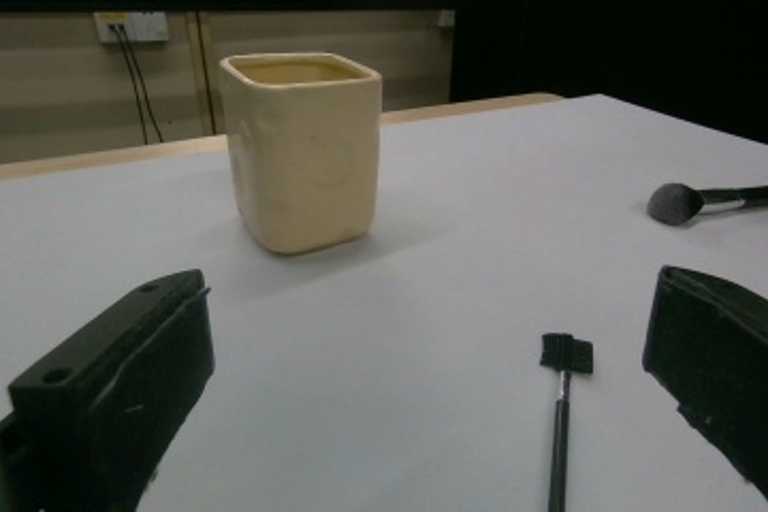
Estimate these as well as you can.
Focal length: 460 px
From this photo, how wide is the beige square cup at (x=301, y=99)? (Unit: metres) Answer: 0.091
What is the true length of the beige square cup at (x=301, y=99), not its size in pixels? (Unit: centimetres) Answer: 13.4
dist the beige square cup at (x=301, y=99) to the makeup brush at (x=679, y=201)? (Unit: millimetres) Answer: 303
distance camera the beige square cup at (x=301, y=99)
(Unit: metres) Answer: 0.244
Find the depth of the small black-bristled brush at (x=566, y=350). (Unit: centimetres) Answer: 24.0
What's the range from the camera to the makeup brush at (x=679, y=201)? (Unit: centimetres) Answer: 36.2
